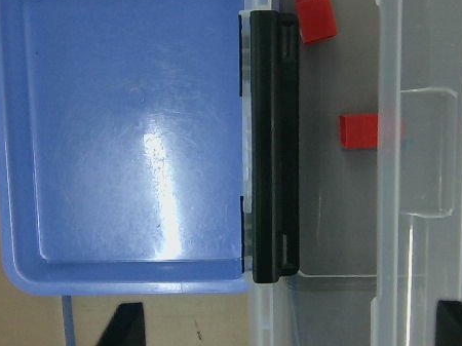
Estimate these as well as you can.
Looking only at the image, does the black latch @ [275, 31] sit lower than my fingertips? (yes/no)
No.
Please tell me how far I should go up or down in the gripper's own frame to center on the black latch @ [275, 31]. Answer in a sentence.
For the arm to point straight at the black latch @ [275, 31], its up/down shift in the tool frame is 4.3 in up.
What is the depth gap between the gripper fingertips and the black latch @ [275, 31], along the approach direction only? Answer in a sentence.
The approach depth from the fingertips to the black latch @ [275, 31] is about 6.1 in.
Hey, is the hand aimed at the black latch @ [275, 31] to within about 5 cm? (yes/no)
no
